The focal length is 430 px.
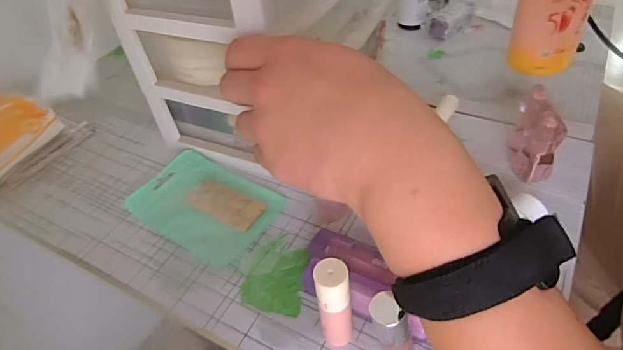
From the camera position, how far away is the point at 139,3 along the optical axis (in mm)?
340

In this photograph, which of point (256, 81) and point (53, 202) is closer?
point (256, 81)

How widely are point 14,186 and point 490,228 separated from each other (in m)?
0.445

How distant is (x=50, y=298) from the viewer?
68.5 cm

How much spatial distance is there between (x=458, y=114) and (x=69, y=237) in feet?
1.249

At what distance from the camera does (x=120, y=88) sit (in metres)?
0.542

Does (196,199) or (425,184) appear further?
(196,199)

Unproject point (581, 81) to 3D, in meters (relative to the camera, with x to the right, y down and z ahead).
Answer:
(0.289, -0.100, 0.461)

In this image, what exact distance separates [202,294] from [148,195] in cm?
12.2

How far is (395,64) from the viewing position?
0.511 meters

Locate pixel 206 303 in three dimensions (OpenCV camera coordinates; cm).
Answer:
(-7.7, 9.4, 31.5)

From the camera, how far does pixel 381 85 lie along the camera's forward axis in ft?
0.724

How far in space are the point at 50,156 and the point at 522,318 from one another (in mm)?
461

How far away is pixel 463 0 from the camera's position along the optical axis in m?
0.559

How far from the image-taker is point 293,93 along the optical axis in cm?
22.8

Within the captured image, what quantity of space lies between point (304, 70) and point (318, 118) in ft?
0.108

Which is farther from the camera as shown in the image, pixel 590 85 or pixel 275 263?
pixel 590 85

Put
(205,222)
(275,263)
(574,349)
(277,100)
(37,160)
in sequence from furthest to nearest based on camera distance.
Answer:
(37,160) > (205,222) > (275,263) > (277,100) > (574,349)

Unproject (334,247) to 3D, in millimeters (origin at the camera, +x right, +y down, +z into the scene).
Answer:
(17, 53, 313)

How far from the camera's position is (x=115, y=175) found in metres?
0.425

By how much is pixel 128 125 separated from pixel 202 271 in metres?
0.231

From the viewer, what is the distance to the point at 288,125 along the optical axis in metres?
0.228

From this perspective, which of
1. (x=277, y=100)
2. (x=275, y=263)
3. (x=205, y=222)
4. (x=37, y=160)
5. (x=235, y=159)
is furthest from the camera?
(x=37, y=160)
